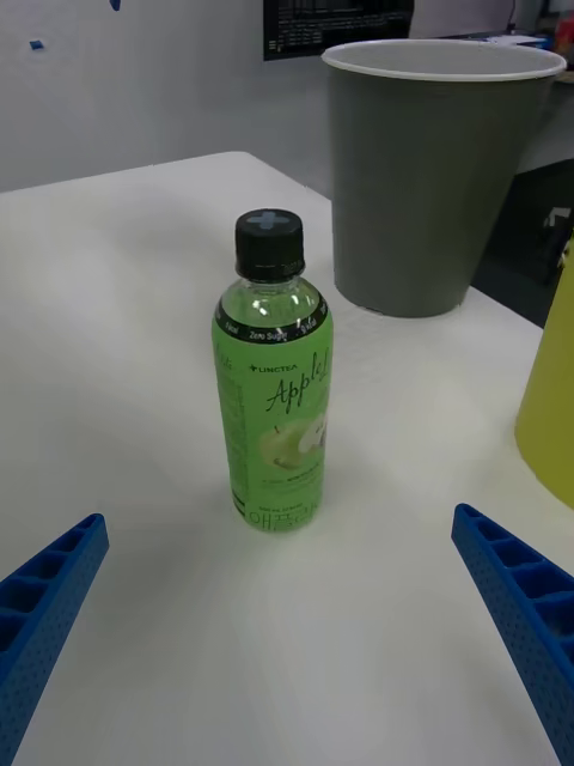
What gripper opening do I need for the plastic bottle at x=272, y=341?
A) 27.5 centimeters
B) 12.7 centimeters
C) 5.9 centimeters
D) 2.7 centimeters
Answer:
C
